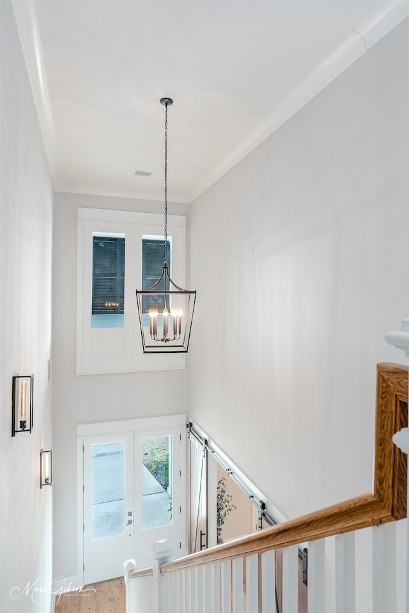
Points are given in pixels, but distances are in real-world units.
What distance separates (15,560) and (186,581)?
0.82 m

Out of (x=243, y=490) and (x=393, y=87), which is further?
(x=243, y=490)

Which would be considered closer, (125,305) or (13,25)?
(13,25)

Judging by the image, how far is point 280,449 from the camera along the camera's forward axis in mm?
2803

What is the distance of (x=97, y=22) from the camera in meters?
1.98

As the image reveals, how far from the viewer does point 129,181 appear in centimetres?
452

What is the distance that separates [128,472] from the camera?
502 cm

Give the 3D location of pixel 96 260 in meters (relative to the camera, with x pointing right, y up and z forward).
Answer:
(-1.39, 0.59, 4.80)

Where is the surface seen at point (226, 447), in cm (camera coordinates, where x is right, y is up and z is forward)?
(23, -146, 385)

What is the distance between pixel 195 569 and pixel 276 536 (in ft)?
3.32

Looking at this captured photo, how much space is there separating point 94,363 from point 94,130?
110 inches

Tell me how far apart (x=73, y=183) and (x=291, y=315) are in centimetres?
337

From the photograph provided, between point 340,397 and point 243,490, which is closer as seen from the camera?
point 340,397

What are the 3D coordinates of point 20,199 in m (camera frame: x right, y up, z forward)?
(-0.93, 0.55, 1.89)

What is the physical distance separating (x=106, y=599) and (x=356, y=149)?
5481 mm

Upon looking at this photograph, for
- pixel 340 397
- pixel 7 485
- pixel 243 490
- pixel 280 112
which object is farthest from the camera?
pixel 243 490

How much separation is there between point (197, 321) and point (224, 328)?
2.91ft

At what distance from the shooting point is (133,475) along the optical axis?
503cm

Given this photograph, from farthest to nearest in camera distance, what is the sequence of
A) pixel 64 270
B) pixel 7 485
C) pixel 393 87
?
pixel 64 270, pixel 393 87, pixel 7 485

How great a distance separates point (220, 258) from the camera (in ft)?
13.1

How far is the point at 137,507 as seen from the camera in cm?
502

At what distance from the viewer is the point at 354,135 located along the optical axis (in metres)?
2.06

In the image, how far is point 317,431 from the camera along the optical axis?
2.37m
